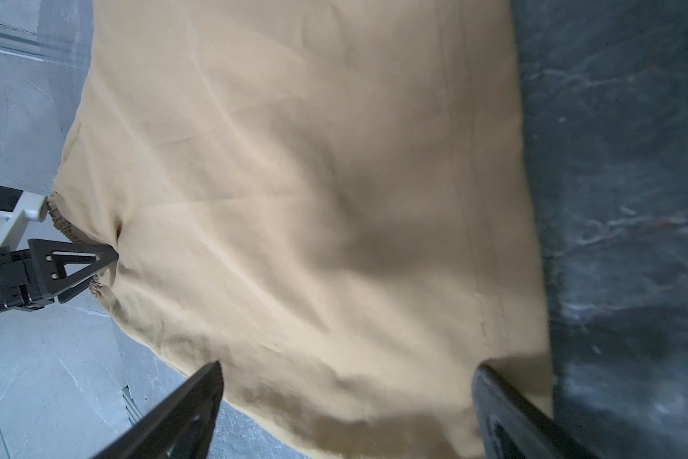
Centering the claw on the tan cloth at pixel <314, 199> means moving it 0.5 in left and 1.9 in up.
Looking down the gripper's axis, the fingertips are behind the tan cloth at pixel <314, 199> by 1.8 in.
